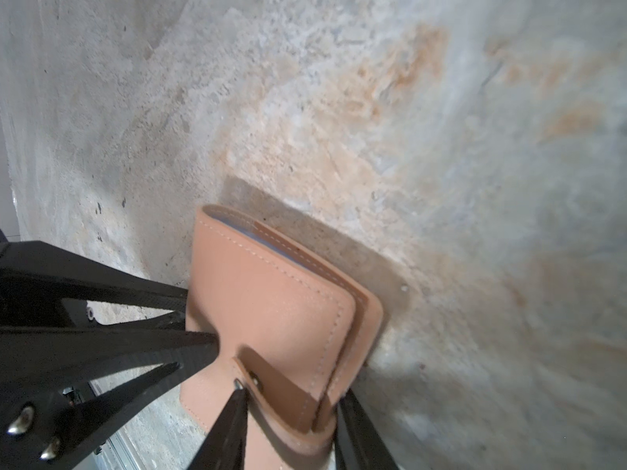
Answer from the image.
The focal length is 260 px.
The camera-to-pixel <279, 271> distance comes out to 8.6 centimeters.
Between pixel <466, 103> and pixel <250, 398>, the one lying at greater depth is pixel <250, 398>.
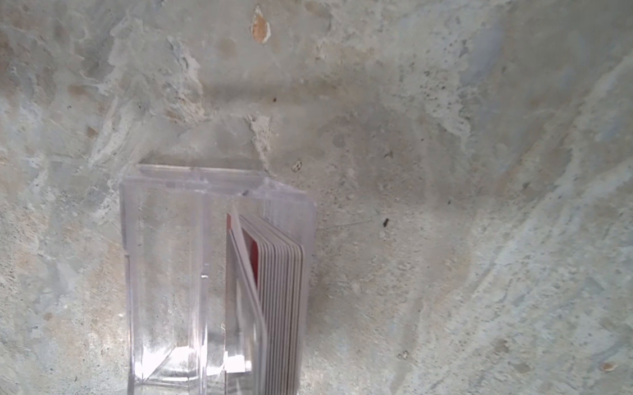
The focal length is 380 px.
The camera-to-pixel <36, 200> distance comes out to 16.8 centimeters.
